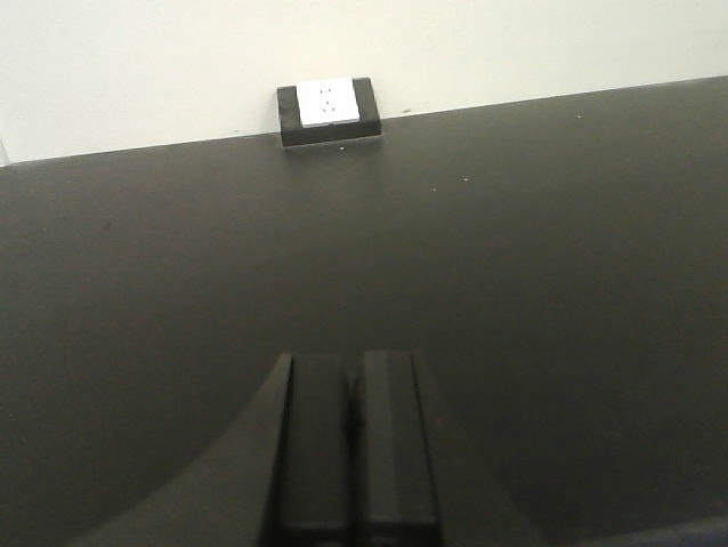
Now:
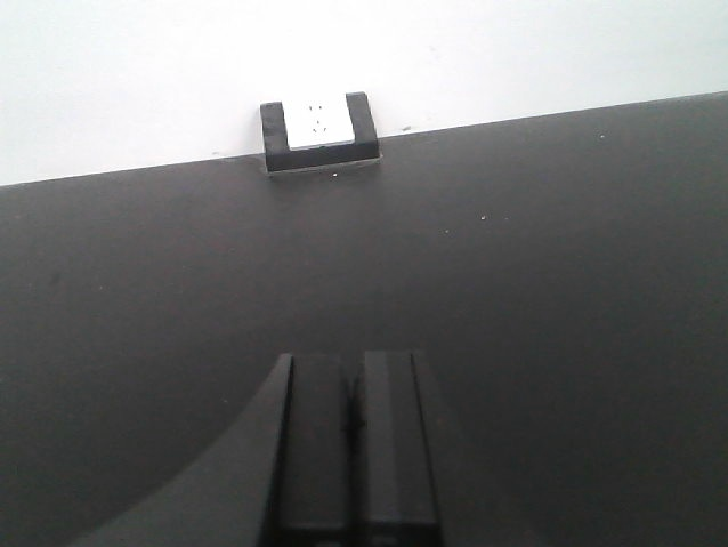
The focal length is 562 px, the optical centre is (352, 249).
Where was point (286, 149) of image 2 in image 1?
[299, 126]
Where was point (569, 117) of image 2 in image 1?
[553, 101]
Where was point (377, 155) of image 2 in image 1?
[379, 133]
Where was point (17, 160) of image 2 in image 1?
[64, 136]
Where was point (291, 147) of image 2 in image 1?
[304, 125]
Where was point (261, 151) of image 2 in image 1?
[277, 129]
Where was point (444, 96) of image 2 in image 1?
[440, 82]
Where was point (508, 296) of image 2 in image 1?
[479, 236]
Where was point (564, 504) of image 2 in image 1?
[502, 363]
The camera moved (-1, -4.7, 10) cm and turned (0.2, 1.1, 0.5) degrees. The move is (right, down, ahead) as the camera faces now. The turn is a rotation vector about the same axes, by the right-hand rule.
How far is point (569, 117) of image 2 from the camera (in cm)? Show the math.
In image 1: (553, 101)
Lens distortion: small
With the camera's turn undone = (553, 101) rotated by (-0.2, -1.1, -0.5) degrees = (539, 102)
Shift in x = 539 - 569 = -30 px
Pixels from centre = 539 - 352 = 187 px
Depth = (focal length * move right - pixels from centre * move ahead) / shift = (562 * (-1) - 187 * 10) / (-30) = (-562 - 1870) / (-30) = -2432 / (-30) = 81.1 cm
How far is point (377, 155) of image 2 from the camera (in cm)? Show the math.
In image 1: (379, 133)
Lens distortion: small
With the camera's turn undone = (379, 133) rotated by (-0.2, -1.1, -0.5) degrees = (367, 135)
Shift in y = 135 - 155 = -20 px
Pixels from centre = 135 - 249 = -114 px
Depth = (focal length * move down - pixels from centre * move ahead) / shift = (562 * (-4.7) - (-114) * 10) / (-20) = (-2641.4 - (-1140)) / (-20) = -1501.4 / (-20) = 75.1 cm
